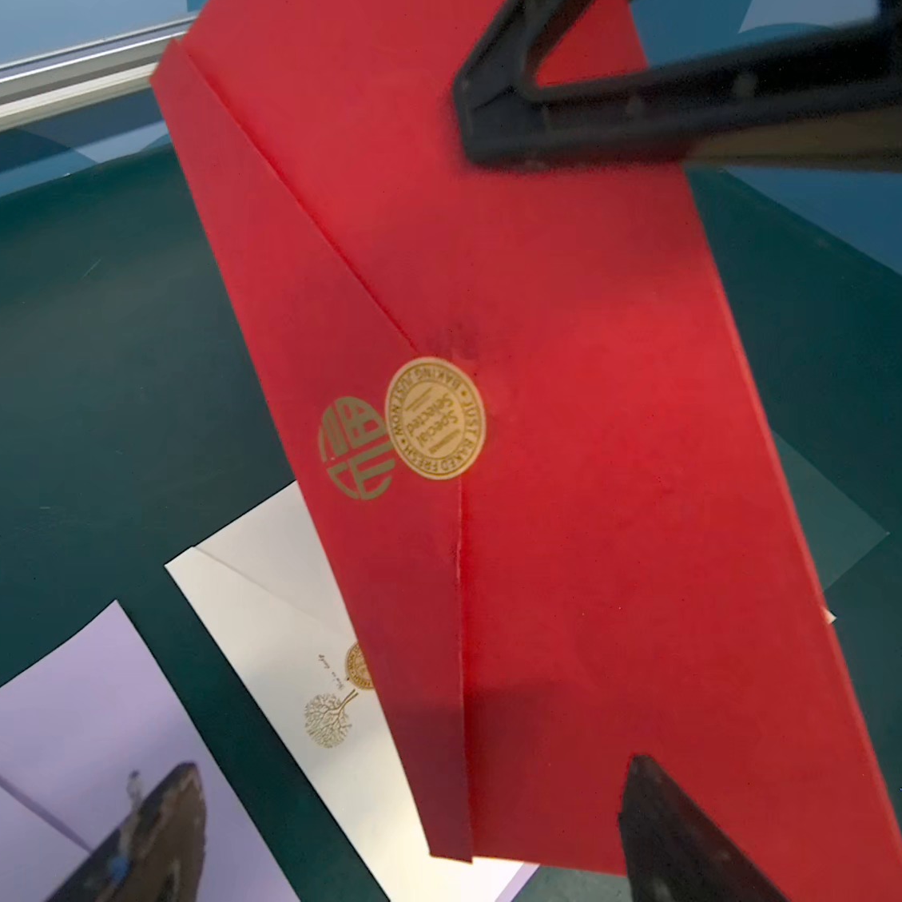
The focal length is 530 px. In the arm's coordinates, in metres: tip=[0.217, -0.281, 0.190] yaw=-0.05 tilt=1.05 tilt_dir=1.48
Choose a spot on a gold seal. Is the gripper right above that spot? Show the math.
Gold seal: pixel (434, 419)
Where the gripper would land: (390, 813)
Offset right in the image: about 0.006 m
Offset up in the image: about 0.066 m
Image right, in the arm's axes = (cos(yaw), sin(yaw)) = (cos(-0.05), sin(-0.05)) = (0.999, -0.050)
Image up, in the arm's axes = (-sin(yaw), cos(yaw)) = (0.050, 0.999)
Move = offset right * image right + offset up * image up = 0.006 * (0.999, -0.050) + 0.066 * (0.050, 0.999) = (0.009, 0.066) m
Goal = tip + move = (0.217, -0.281) + (0.009, 0.066) = (0.226, -0.215) m
Length of the move = sqrt(0.009^2 + 0.066^2) = 0.067 m
Lined up (within 0.02 m)? 0.067 >= 0.02, so no
